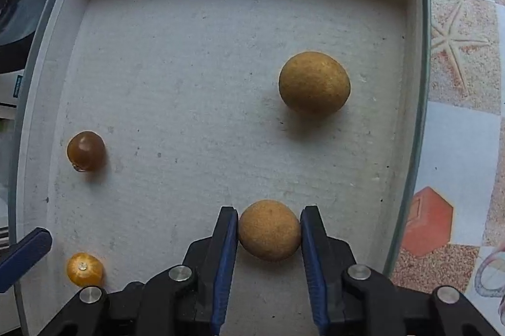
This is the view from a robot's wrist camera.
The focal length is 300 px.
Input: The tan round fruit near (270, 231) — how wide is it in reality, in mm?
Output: 26 mm
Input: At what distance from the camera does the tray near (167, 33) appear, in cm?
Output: 14.9 cm
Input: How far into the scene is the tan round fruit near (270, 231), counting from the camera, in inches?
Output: 4.3 in
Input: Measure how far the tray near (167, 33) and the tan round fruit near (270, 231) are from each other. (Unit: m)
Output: 0.115 m
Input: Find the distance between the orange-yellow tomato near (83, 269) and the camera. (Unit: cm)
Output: 13.8 cm
